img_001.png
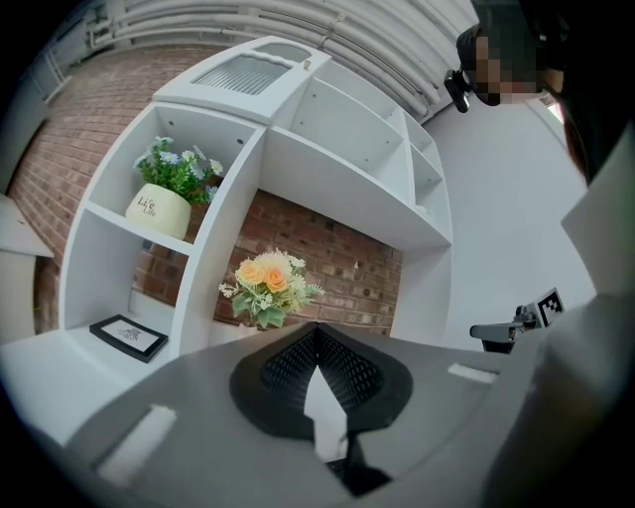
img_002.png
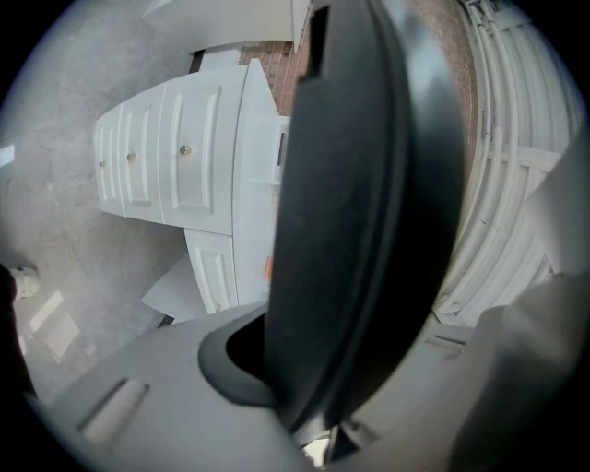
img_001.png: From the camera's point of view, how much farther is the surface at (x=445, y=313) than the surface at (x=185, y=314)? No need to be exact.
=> Approx. 0.26 m.
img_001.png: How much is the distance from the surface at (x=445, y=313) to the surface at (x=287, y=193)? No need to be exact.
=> Approx. 0.67 m.
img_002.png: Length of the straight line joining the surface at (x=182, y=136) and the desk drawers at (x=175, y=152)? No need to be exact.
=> Approx. 0.04 m.
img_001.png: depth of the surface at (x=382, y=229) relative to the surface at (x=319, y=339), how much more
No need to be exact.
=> Approx. 0.42 m.
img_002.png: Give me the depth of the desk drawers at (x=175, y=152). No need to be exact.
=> Approx. 0.23 m.
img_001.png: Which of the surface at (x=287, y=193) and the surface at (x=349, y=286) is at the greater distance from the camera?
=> The surface at (x=349, y=286).
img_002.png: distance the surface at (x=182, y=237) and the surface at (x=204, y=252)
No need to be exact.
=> Approx. 0.91 m.
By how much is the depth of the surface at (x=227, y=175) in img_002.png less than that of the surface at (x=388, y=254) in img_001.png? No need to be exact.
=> 0.49 m.
